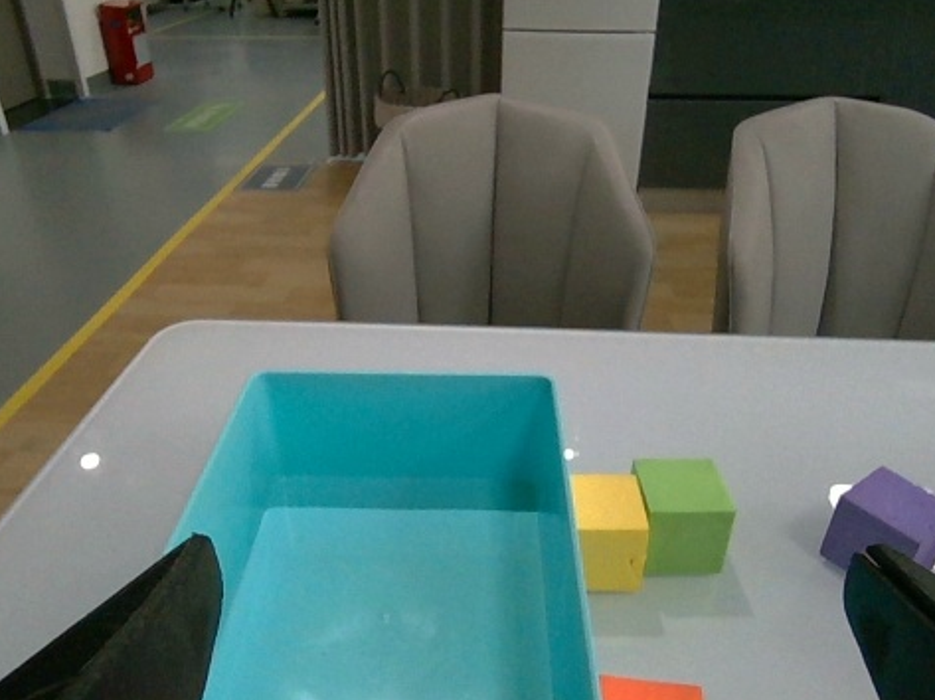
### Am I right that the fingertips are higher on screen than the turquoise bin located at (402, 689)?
Yes.

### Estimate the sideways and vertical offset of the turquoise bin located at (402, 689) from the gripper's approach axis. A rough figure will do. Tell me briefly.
It's 4 centimeters left and 33 centimeters down.

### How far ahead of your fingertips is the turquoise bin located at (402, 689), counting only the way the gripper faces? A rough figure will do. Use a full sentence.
The remaining forward travel before the fingers are even with the turquoise bin located at (402, 689) is 26 centimeters.

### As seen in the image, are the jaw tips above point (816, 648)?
Yes.

